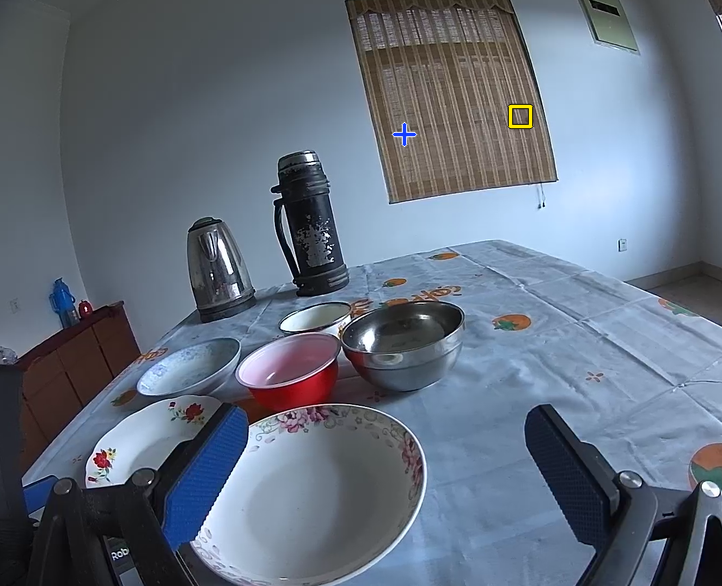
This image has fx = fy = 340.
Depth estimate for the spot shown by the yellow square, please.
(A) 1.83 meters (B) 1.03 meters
A
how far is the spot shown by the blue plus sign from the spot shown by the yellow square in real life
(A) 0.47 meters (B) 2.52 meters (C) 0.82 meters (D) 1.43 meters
C
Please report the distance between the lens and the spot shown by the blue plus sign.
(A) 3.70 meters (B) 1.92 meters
B
